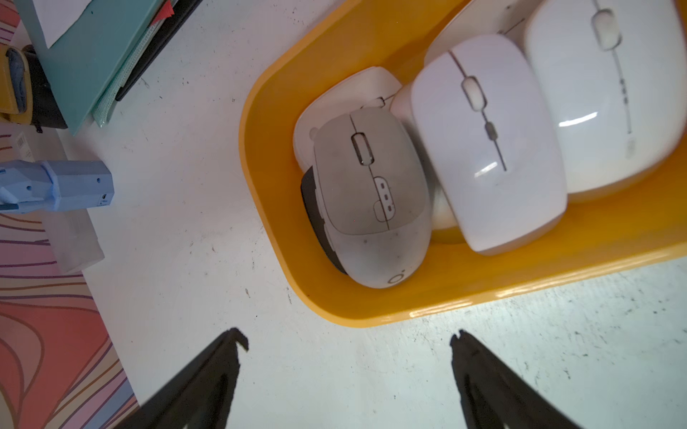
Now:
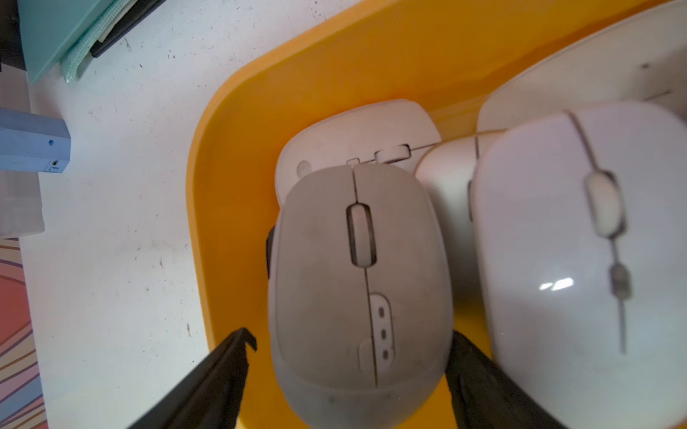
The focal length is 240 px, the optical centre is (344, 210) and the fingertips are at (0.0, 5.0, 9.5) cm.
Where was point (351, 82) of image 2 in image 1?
[335, 63]
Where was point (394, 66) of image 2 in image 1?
[361, 46]
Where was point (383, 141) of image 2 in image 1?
[364, 98]
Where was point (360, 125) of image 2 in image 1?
[346, 92]
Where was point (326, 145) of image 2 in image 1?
[326, 112]
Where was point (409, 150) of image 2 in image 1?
[383, 100]
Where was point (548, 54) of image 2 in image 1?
[458, 11]
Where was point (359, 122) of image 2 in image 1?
[345, 90]
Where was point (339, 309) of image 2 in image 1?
[358, 191]
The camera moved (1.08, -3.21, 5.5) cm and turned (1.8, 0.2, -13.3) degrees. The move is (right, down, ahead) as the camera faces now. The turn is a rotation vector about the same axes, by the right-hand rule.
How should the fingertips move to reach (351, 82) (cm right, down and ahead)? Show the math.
Same point in image 1: (335, 63)
Lens distortion: small, but non-square pixels can throw off triangulation
Depth ≈ 10.2 cm
Right of the camera ≈ 0.3 cm
Down from the camera ≈ -5.1 cm
Offset = (right, down, depth) − fingertips = (0.3, -5.1, 10.2) − (0.0, 5.0, 9.5) = (0.3, -10.1, 0.7) cm
Between the fingers? no
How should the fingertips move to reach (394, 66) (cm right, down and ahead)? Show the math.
Same point in image 1: (361, 46)
Lens distortion: small
Corrected for the turn = (361, 46) rotated by (-1.8, -0.2, 13.3) degrees = (395, 65)
Shift in x = 395 − 394 = 1 px, too small to triangulate
Depth ≈ 9.5 cm
Right of the camera ≈ 2.0 cm
Down from the camera ≈ -5.3 cm
Offset = (right, down, depth) − fingertips = (2.0, -5.3, 9.5) − (0.0, 5.0, 9.5) = (2.0, -10.3, 0.0) cm
Between the fingers? no
